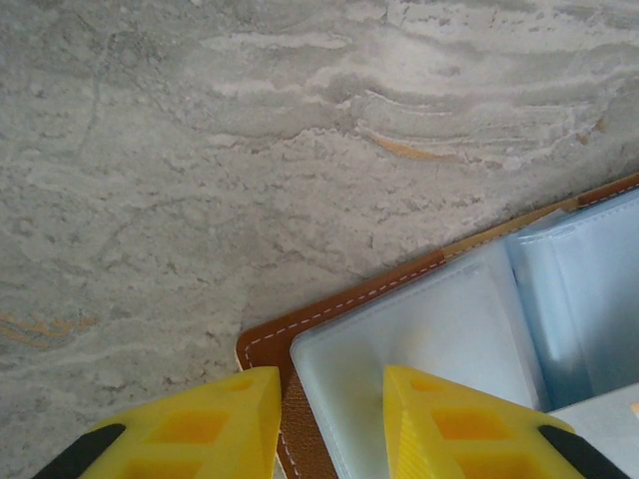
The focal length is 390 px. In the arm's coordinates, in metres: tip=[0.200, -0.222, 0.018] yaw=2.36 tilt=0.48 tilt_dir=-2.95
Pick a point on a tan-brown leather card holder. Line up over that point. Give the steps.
Tan-brown leather card holder: at (263, 344)
Spot straight below the gripper: (329, 387)
Offset right in the image ~ -0.015 m
Offset up in the image ~ 0.011 m
Image right, in the arm's axes = (cos(yaw), sin(yaw)) = (cos(2.36), sin(2.36)) = (-0.710, 0.704)
Image up, in the arm's axes = (-sin(yaw), cos(yaw)) = (-0.704, -0.710)
Move = offset right * image right + offset up * image up = -0.015 * (-0.710, 0.704) + 0.011 * (-0.704, -0.710) = (0.003, -0.018) m
New position = tip + move = (0.200, -0.222) + (0.003, -0.018) = (0.203, -0.240) m
Distance to move = sqrt(0.003**2 + (-0.018)**2) = 0.018 m
Lined up to begin with (within 0.02 m)? 0.018 < 0.02, so yes
